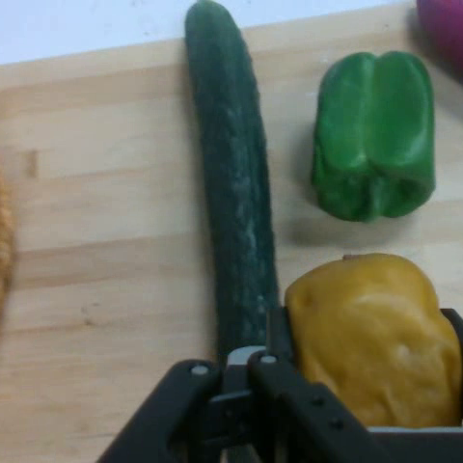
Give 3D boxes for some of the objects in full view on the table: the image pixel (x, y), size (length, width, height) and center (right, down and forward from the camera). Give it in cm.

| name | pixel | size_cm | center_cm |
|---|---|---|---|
| green bell pepper | [373, 154] | [7.4, 5.9, 6.1] | [7.5, -4.8, 31.2] |

